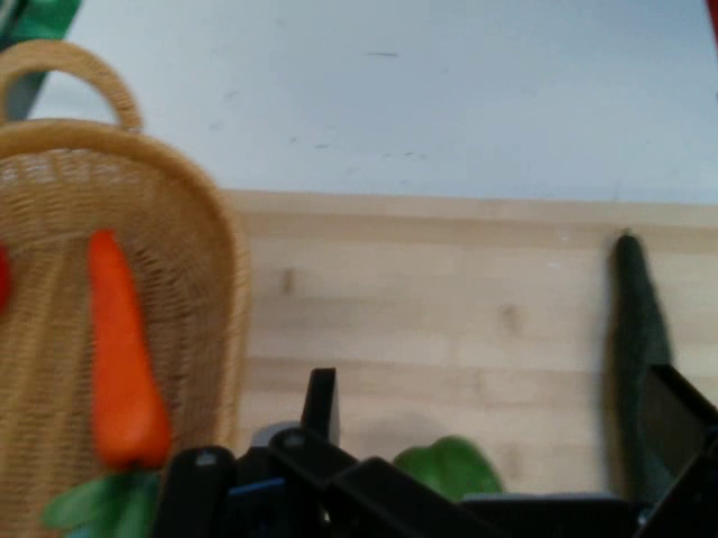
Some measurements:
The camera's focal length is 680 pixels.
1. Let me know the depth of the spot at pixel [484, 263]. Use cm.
Estimated at 47.3 centimetres.
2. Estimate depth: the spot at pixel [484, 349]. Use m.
I'd estimate 0.438 metres.
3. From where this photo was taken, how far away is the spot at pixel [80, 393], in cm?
Close to 41.7 centimetres.
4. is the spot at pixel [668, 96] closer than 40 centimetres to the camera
nope
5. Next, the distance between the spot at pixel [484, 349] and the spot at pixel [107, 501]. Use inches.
Best guess: 9.3 inches.
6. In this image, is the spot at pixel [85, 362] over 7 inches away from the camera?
yep
